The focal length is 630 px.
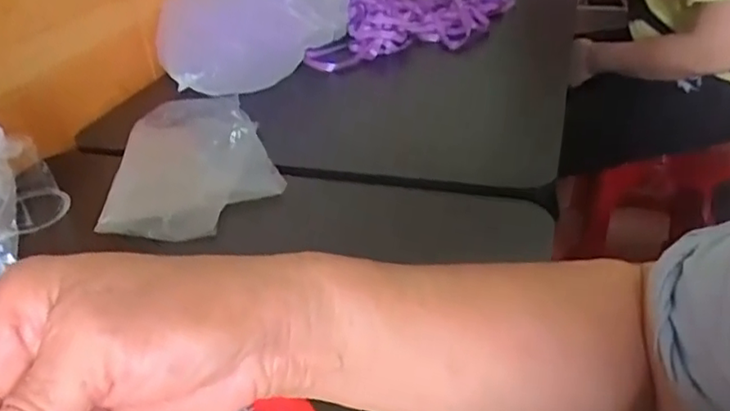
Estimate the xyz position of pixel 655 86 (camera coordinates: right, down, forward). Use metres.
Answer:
(0.524, -0.215, 1.134)

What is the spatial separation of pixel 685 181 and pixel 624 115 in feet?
0.721

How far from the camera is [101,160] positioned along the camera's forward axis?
1.990 ft

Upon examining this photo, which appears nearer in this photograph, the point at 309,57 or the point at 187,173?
the point at 187,173

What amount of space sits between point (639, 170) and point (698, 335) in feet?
3.360

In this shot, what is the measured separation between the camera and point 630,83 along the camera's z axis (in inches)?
45.39

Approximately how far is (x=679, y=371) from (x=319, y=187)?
342mm

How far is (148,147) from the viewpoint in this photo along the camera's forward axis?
596 millimetres

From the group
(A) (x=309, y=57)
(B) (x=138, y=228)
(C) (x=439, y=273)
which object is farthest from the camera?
(A) (x=309, y=57)

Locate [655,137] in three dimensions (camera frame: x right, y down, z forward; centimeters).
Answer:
(52.5, -12.3, 113.3)

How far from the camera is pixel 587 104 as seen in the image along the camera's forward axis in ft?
3.839

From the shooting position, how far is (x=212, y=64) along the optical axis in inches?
28.28

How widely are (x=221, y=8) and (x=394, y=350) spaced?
0.541m

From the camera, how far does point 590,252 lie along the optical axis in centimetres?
139.4

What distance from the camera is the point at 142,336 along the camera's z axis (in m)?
0.197

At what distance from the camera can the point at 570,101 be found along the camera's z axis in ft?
3.839

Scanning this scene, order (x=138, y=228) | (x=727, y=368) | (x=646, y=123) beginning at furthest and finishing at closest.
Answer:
1. (x=646, y=123)
2. (x=138, y=228)
3. (x=727, y=368)

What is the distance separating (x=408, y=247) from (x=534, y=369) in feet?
1.000

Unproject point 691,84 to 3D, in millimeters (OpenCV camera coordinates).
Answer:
(570, -211, 1097)

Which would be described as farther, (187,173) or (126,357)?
(187,173)

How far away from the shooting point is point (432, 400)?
0.906ft

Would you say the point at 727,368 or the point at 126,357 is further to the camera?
the point at 727,368

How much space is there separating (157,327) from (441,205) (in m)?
0.367
